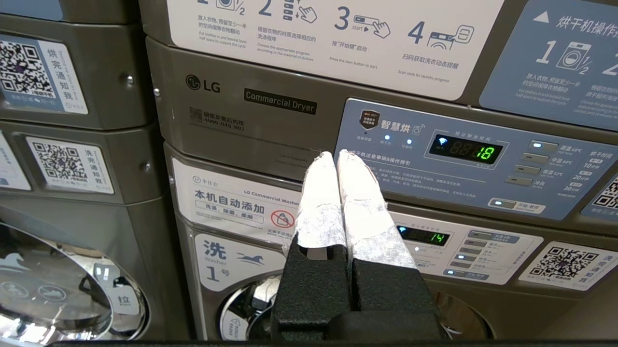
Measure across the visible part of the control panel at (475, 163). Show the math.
Physical size ≈ 27.9 cm
Edge pixels: (337, 139), (593, 185)
Apparent size = √((593 - 337)² + (185 - 139)²) = 260 px
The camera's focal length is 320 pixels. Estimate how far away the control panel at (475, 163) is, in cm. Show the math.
Distance from the camera = focal length × physical size / apparent size = 320 × 27.9 / 260 = 34.3 cm
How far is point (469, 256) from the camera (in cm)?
41.7
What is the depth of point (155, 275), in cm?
60.9
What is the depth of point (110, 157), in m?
0.430
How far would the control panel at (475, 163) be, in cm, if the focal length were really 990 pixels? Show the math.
Distance from the camera = focal length × physical size / apparent size = 990 × 27.9 / 260 = 106.2 cm
